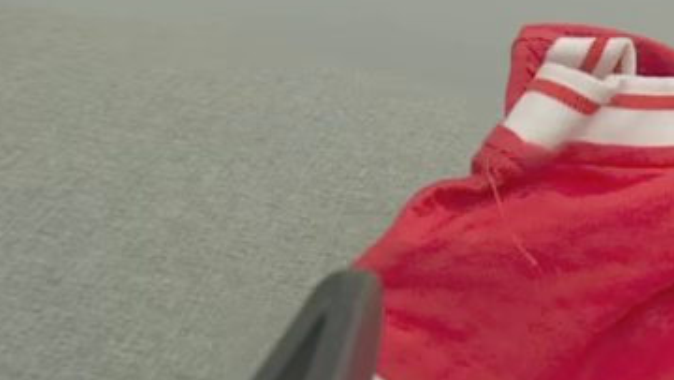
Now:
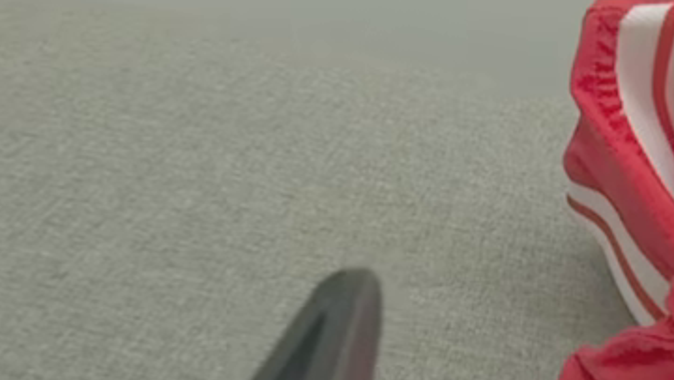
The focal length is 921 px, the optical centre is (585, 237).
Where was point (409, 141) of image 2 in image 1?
[387, 152]
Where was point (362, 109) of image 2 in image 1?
[342, 122]
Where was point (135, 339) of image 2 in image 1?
[127, 340]
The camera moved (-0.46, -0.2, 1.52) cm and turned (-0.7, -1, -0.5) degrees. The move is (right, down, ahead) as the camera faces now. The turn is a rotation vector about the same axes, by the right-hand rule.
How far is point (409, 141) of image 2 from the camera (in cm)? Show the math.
Match in image 1: (387, 152)
Lens distortion: small
Corrected for the turn = (387, 152) rotated by (0.7, 1, 0.5) degrees = (404, 139)
Parallax in x = 404 − 409 = -5 px, too small to triangulate
Depth by eye ≈ 32.2 cm
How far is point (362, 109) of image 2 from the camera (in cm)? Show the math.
Match in image 1: (342, 122)
Lens distortion: small
Corrected for the turn = (342, 122) rotated by (0.7, 1, 0.5) degrees = (360, 109)
Parallax in x = 360 − 362 = -2 px, too small to triangulate
Depth by eye ≈ 33.8 cm
